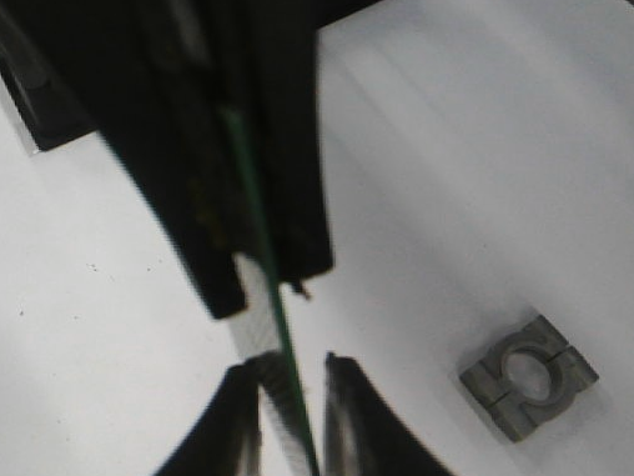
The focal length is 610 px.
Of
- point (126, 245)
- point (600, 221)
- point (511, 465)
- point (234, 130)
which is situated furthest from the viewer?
point (600, 221)

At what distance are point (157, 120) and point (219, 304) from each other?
2.7cm

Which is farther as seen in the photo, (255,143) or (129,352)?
(129,352)

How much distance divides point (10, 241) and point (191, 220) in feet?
0.863

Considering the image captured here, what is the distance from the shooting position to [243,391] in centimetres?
10.0

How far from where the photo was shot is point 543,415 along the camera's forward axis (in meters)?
0.272

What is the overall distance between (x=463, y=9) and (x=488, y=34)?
2.5 cm

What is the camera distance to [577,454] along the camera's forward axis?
0.275 m

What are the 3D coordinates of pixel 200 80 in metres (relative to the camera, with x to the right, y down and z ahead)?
(-0.011, -0.015, 0.059)

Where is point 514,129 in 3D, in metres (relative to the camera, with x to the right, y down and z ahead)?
(0.112, -0.062, 0.356)

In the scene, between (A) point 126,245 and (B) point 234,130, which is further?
(A) point 126,245

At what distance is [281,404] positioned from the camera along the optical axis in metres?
0.105

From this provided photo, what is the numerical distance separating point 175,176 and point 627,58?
1.291 feet

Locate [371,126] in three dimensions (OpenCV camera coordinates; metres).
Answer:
(0.031, -0.063, 0.348)

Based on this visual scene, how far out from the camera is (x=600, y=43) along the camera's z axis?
1.284 ft

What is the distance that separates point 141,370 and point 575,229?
230 mm

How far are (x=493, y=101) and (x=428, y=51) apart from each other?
51 millimetres

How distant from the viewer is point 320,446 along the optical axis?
263mm

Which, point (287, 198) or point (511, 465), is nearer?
point (287, 198)

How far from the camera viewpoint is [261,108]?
6.0 cm

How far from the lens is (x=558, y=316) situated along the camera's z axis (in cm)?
30.5

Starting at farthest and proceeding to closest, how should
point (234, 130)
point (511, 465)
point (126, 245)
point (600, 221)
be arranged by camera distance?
point (600, 221), point (126, 245), point (511, 465), point (234, 130)

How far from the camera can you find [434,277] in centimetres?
30.8
